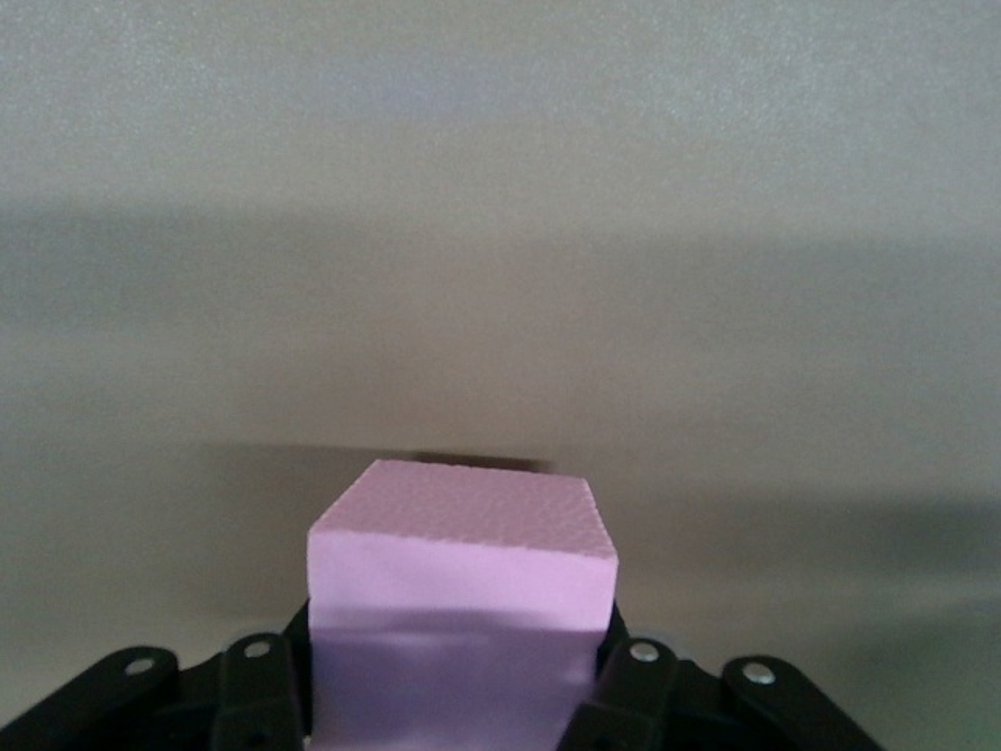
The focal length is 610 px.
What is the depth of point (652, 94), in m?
0.151
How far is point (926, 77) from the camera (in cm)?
15.3
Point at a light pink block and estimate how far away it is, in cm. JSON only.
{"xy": [463, 579], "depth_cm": 11.0}
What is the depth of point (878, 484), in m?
0.194
